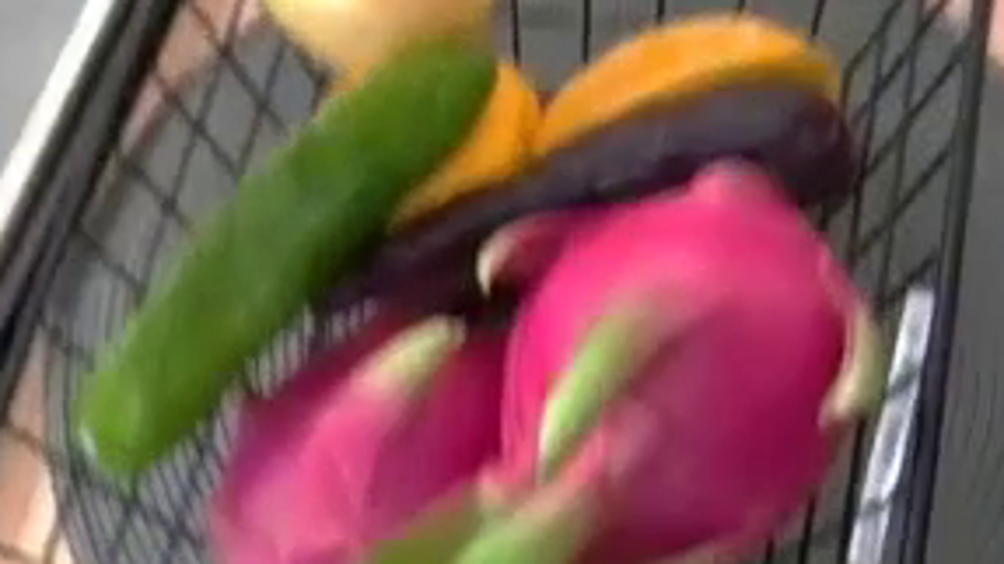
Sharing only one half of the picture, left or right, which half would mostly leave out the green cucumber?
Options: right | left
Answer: right
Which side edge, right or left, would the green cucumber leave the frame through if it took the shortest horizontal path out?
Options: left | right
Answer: left
